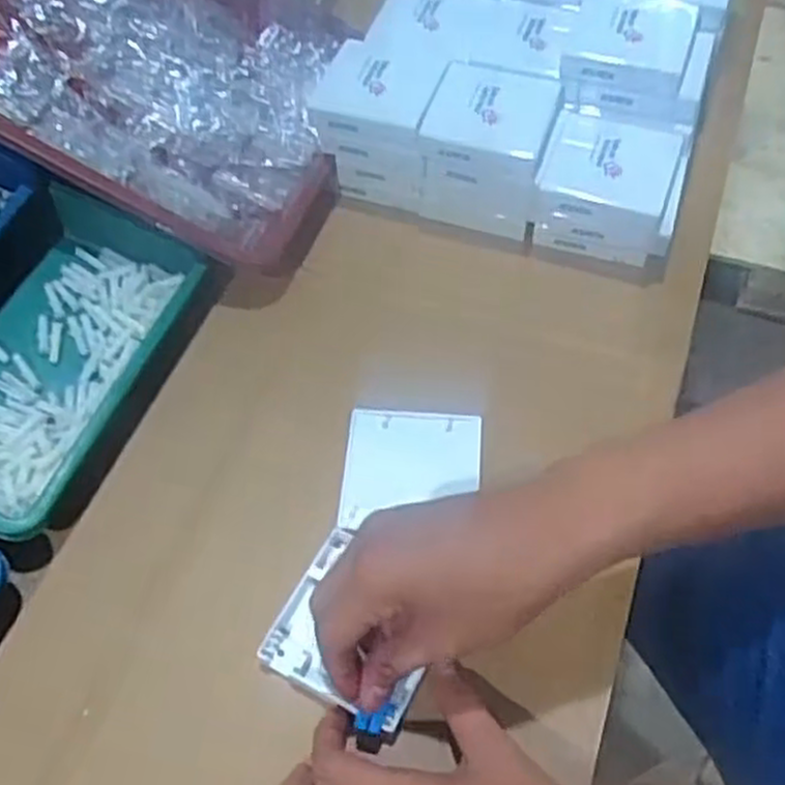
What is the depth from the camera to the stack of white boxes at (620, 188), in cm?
60.3
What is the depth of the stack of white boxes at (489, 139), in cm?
61.2
